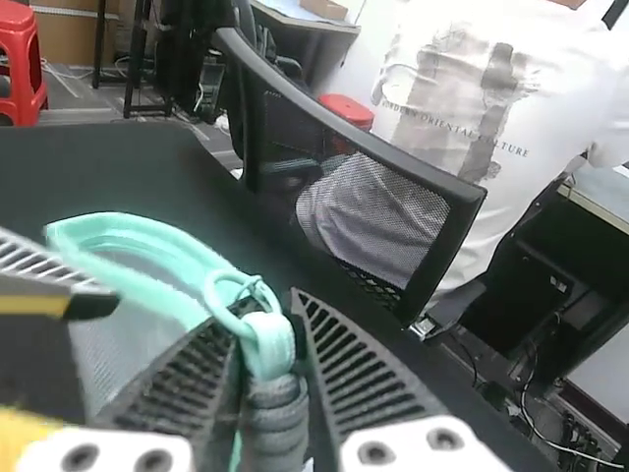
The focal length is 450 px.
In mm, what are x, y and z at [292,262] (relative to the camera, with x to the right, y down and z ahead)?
(-21, 43, 576)

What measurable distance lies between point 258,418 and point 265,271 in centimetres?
43.8

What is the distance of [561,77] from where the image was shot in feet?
2.118

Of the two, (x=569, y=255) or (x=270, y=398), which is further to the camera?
(x=569, y=255)

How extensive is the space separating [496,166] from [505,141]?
0.137ft

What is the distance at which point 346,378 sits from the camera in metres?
0.092

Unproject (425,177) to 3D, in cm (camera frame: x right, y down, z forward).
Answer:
(14.1, -6.3, 54.3)

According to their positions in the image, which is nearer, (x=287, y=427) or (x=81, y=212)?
(x=287, y=427)

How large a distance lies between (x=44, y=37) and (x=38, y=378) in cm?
218.5

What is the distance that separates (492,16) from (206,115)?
177.4 cm

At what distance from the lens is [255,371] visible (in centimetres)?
11.0

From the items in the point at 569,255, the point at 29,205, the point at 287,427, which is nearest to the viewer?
the point at 287,427

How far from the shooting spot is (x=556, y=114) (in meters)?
0.659

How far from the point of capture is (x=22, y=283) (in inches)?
5.70

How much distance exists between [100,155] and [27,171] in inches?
3.80

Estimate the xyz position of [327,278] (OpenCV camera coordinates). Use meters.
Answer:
(0.024, 0.064, 0.574)

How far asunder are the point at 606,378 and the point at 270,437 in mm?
1836

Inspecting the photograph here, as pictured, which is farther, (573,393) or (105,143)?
(573,393)

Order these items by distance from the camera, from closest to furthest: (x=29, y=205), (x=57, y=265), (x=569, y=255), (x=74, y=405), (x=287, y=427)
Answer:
(x=287, y=427), (x=57, y=265), (x=74, y=405), (x=29, y=205), (x=569, y=255)

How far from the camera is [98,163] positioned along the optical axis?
596 mm

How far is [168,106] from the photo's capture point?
2.168 metres

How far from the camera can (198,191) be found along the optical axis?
2.056ft

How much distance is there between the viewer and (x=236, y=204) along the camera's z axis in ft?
2.080
